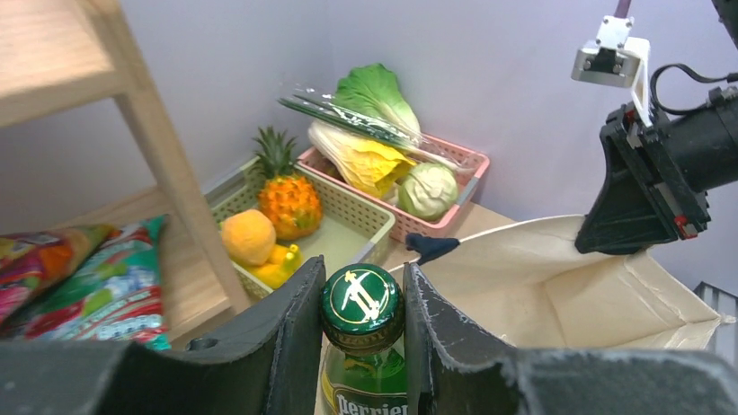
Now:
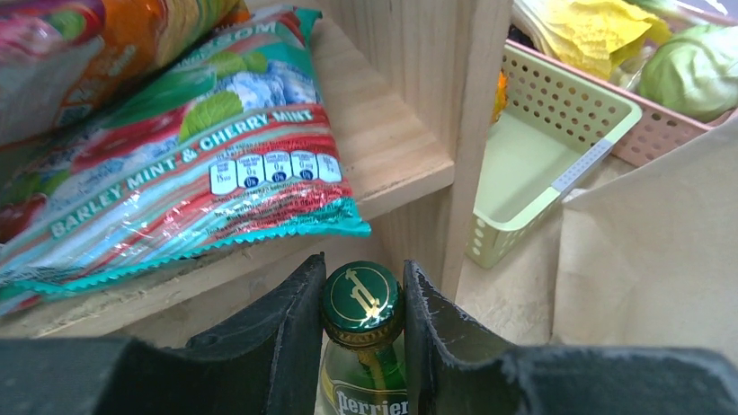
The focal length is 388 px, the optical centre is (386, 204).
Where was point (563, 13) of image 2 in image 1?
[349, 155]
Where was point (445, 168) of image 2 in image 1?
[223, 300]
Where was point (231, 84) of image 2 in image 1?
[107, 284]
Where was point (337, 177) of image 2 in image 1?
[158, 324]
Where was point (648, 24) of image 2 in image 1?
[396, 163]
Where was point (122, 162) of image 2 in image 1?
[53, 332]
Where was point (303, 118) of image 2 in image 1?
[144, 296]
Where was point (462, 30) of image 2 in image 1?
[207, 256]
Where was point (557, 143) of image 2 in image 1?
[362, 236]
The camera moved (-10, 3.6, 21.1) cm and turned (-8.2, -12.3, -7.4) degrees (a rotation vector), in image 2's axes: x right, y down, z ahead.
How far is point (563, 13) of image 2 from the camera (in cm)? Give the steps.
In image 1: (349, 155)
Lens distortion: small
With the camera's turn undone = (349, 155) rotated by (8.2, 12.3, 7.4) degrees = (443, 98)
Disparity in x = 443 - 563 = -120 px
Pixels from centre = 443 - 386 = 57 px
Depth = (focal length · move right - pixels from centre · move ahead) / disparity = (388 · (-10) - 57 · 21.1) / (-120) = (-3880 - 1202.7) / (-120) = -5082.7 / (-120) = 42.4 cm
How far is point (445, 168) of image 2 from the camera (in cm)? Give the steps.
In image 1: (223, 300)
Lens distortion: small
With the camera's turn undone = (223, 300) rotated by (8.2, 12.3, 7.4) degrees = (310, 224)
Disparity in x = 310 - 445 = -135 px
Pixels from centre = 310 - 386 = -76 px
Depth = (focal length · move right - pixels from centre · move ahead) / disparity = (388 · (-10) - (-76) · 21.1) / (-135) = (-3880 - (-1603.6)) / (-135) = -2276.4 / (-135) = 16.9 cm
